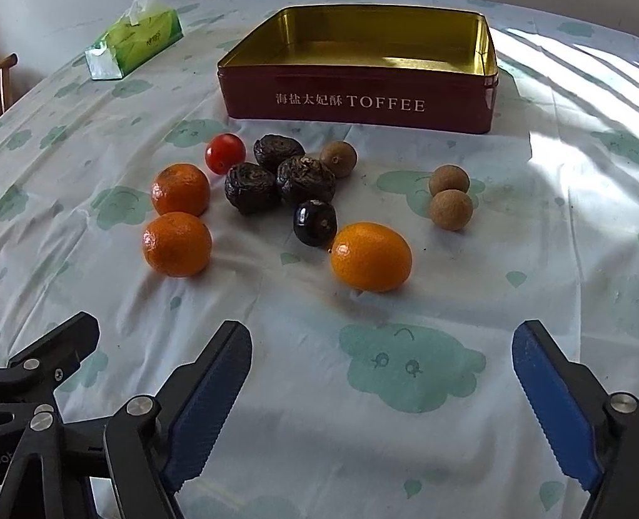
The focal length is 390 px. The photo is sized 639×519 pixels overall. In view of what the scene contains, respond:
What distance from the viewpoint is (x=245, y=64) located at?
0.343m

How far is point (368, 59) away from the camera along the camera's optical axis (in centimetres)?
37.1

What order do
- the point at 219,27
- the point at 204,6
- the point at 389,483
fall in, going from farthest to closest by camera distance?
the point at 204,6, the point at 219,27, the point at 389,483

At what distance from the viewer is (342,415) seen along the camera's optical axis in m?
0.165

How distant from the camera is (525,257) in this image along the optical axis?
0.198 m

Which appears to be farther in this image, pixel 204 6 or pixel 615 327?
pixel 204 6

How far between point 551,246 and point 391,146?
0.137m

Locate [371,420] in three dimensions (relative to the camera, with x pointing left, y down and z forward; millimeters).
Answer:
(-21, 73, 162)

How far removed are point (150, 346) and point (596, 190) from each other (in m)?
0.308

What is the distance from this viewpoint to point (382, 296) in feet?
0.651

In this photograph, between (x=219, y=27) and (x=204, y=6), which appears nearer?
(x=219, y=27)

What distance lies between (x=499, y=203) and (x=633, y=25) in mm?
665

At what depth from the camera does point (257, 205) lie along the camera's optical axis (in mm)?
234

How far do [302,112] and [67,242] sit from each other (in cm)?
22.2

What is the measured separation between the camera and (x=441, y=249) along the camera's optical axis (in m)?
0.211

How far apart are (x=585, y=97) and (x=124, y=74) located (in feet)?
1.890

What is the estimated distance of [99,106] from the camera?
0.405 m

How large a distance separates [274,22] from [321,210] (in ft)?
0.962

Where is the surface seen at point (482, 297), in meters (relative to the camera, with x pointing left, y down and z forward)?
(-0.084, 0.021, 0.188)

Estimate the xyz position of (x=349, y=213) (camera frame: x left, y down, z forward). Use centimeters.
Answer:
(-1.9, -2.8, 23.7)

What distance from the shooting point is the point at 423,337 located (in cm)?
18.1

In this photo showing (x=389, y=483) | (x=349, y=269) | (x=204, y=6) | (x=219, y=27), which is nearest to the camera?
(x=389, y=483)

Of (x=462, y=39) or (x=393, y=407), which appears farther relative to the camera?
(x=462, y=39)
